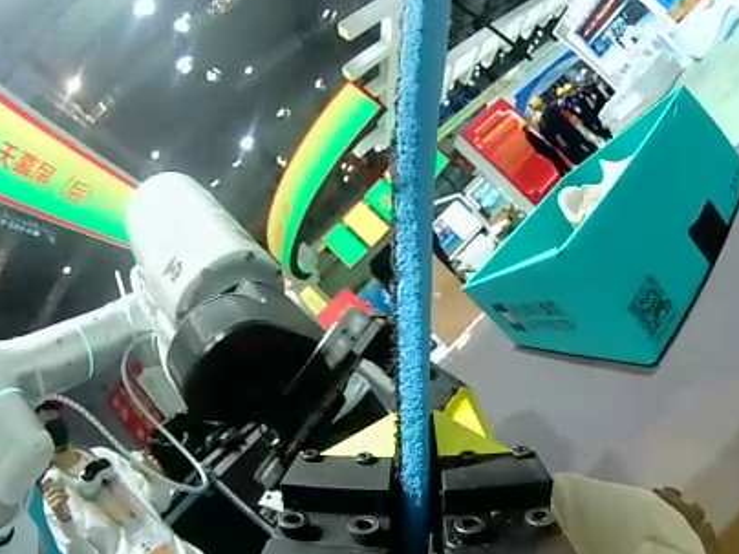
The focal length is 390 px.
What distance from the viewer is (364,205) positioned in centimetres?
761.1

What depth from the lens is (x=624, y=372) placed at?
0.979 ft

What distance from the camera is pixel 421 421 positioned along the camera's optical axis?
7.9 centimetres

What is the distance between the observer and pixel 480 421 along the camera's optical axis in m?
0.176

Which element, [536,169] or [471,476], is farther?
[536,169]

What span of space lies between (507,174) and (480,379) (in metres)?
7.000

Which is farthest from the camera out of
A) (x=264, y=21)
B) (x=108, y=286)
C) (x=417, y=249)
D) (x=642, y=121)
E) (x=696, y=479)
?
(x=108, y=286)

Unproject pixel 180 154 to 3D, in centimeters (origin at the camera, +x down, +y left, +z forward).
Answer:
(-207.1, 331.3, 589.5)

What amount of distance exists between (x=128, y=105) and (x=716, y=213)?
6327 mm

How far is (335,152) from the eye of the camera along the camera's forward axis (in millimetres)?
7095

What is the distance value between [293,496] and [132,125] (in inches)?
253.75

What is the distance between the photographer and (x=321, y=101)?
23.311 feet

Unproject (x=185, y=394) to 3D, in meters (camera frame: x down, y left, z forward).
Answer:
(0.057, 0.092, 0.170)

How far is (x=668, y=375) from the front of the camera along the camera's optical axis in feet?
0.775

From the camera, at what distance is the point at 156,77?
14.910ft

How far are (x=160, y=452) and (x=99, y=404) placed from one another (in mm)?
5180

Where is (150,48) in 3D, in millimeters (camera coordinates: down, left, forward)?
(-3149, 3191, 4125)

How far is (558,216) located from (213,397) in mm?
652

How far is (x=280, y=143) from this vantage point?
7.249 metres

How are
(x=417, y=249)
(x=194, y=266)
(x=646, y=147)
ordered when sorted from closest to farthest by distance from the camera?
(x=417, y=249) < (x=194, y=266) < (x=646, y=147)

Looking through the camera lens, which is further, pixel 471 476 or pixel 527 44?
pixel 527 44

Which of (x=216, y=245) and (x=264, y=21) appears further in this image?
(x=264, y=21)

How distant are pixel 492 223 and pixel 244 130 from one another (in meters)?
5.020
